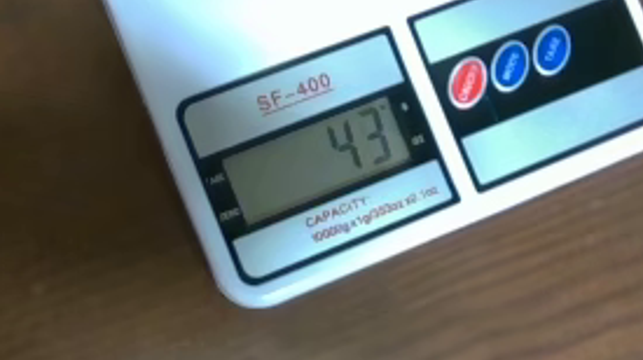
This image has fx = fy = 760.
Prompt: How far apart are point <543, 90> and point <567, 188> in real space, point to point, in millimetres?
Response: about 34 millimeters

Prompt: what is distance of point <410, 134> to the camera
Use millimetres.
Response: about 223 millimeters

Prompt: depth from camera for point <111, 260>
Use millimetres.
Response: about 218 millimeters

Prompt: What distance is there between point <111, 260> and point <410, 134>, in millimetres?
Response: about 94 millimeters

Prompt: From point <585, 54>, how far is point <438, 227>, in millimetres?
Response: about 70 millimeters

Prompt: Give the depth of point <492, 12> relative to the camera. Use millimetres.
Response: about 234 millimeters

Prompt: Point <543, 90> — depth, in millimetres?
Response: about 234 millimeters

